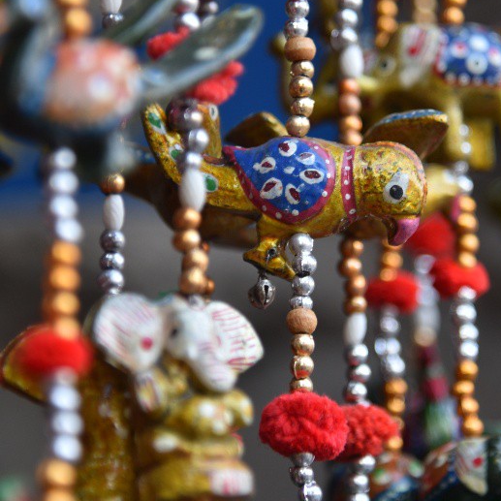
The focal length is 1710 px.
Question: Range to the wooden bead at (56, 474)? In m, please. Leave out the unit.
Answer: 0.408

Question: What's the range from the camera to pixel (142, 385)? In m, please. Leave out the unit.
Answer: 0.441

Question: So how far away from us is the white bead at (192, 190) in this picture? In m, please. Leave out the unit.
Answer: 0.457

Question: Give the 3D distance separating the small metal bell at (262, 293) and the white bead at (192, 190). In m, please. Leave out the unit.
Answer: 0.047

Question: Identify the one closer to the camera: pixel (441, 282) or pixel (159, 87).
Answer: pixel (159, 87)

